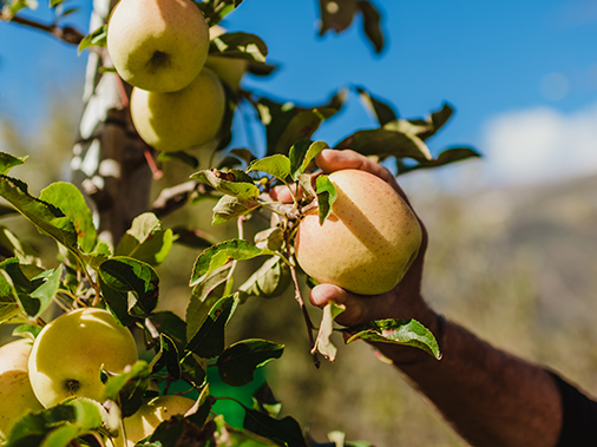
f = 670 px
Measured from the camera, the apple seen at (360, 236) is 456 millimetres away.
Comparing the green leaf seen at (32, 208) and the point at (118, 162), the more distant object is the point at (118, 162).
Looking through the camera, the point at (69, 372) is about 404 millimetres away.
As the crow flies, the green leaf seen at (32, 208) to the sunlit leaf seen at (397, 334) is 235 millimetres.
